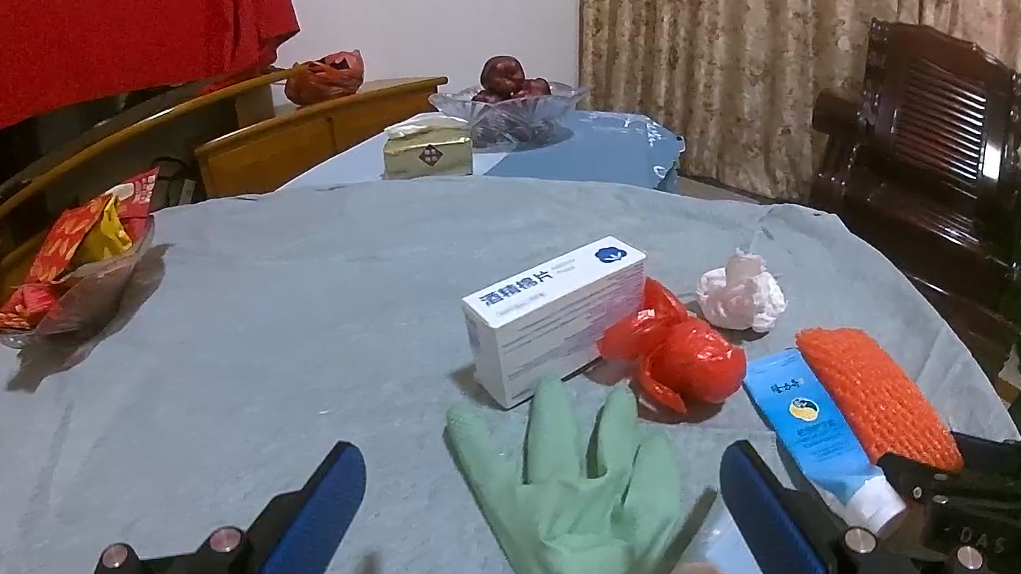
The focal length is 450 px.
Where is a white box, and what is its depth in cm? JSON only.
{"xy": [556, 314], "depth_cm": 22.5}
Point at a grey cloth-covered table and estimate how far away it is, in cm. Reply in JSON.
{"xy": [261, 329], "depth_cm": 30.4}
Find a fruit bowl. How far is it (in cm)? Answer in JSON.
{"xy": [511, 108], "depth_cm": 62.8}
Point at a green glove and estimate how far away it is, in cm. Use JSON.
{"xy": [578, 491], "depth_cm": 17.3}
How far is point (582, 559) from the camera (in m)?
0.143
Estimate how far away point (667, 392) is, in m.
0.218
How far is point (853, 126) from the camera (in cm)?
93.2
